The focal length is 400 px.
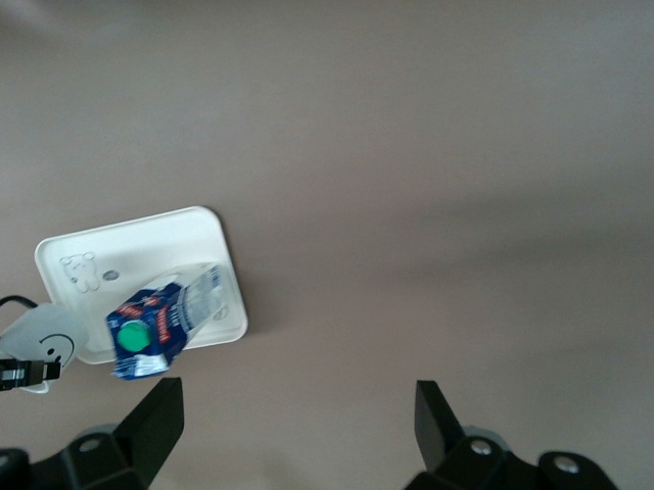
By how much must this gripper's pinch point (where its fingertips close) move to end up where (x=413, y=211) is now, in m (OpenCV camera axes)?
(0.131, -0.110, 0.403)

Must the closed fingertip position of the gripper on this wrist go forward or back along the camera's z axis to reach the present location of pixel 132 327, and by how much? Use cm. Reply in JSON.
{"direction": "forward", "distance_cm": 26.5}

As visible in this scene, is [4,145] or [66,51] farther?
[4,145]

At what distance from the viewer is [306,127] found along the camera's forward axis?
1.806 feet

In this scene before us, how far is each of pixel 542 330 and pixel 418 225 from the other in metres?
0.251

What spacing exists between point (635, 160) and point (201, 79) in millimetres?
600

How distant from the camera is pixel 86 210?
0.608 metres

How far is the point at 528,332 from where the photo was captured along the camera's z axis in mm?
597

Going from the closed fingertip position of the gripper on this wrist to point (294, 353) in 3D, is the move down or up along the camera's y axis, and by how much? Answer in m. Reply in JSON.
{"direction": "down", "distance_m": 0.113}

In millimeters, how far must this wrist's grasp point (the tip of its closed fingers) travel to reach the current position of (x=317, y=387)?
516

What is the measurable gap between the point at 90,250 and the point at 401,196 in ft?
1.614

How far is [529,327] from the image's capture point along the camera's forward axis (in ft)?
1.952

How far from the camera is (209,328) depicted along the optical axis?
62.8 cm

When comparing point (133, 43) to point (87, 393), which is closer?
point (133, 43)

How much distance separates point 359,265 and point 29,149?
1.734 ft

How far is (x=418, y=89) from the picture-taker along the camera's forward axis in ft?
1.727

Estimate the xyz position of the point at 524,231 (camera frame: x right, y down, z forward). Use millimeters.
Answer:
(278, -22, 560)

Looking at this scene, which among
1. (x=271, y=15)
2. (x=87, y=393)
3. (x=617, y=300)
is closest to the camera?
(x=271, y=15)

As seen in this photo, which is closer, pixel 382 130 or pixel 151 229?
pixel 382 130

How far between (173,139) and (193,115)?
46 mm

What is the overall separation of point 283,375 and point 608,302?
50.8 cm

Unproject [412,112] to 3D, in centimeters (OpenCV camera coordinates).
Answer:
(11.2, -18.2, 53.4)

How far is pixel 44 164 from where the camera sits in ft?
1.954

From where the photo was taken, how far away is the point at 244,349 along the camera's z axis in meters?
0.644

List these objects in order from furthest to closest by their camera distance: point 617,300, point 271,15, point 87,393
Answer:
point 87,393 → point 617,300 → point 271,15

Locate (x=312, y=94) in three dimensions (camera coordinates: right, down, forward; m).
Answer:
(-0.024, -0.208, 0.539)

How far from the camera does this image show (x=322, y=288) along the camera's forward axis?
0.607 metres
